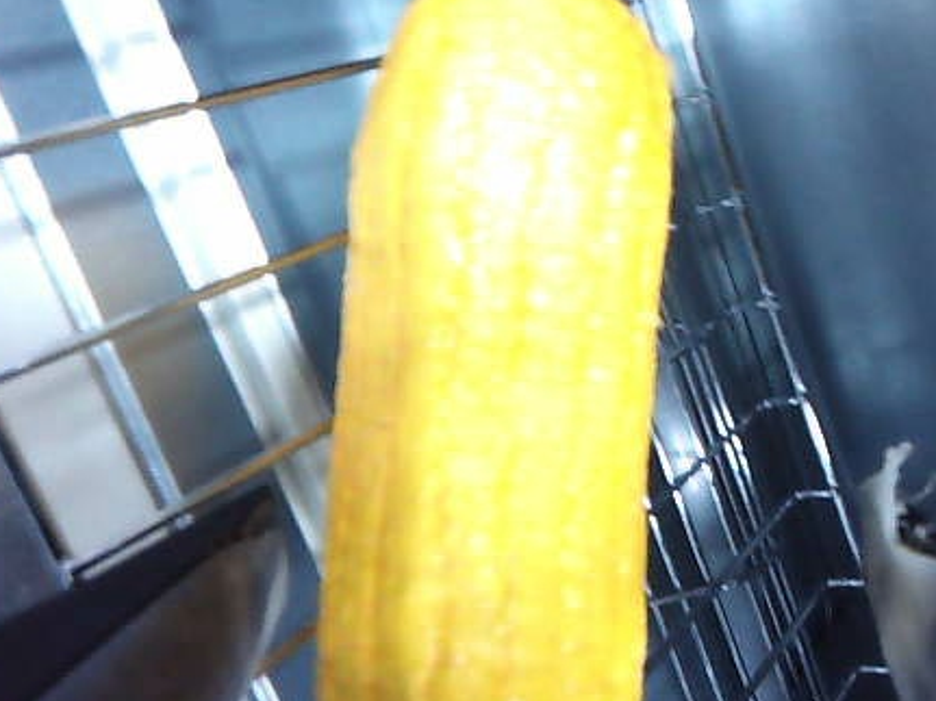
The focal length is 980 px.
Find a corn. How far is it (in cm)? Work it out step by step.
Pixel: (509, 198)
Opposite edges: (338, 396), (650, 414)
Apparent size = sqrt((650 - 338)^2 + (414 - 396)^2) = 313 px
True size: about 4.0 cm
Distance from the camera = focal length * true size / apparent size = 980 * 4.0 / 313 = 12.5 cm
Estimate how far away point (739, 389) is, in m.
0.297
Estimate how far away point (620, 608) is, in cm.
12.0
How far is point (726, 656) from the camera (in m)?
0.287
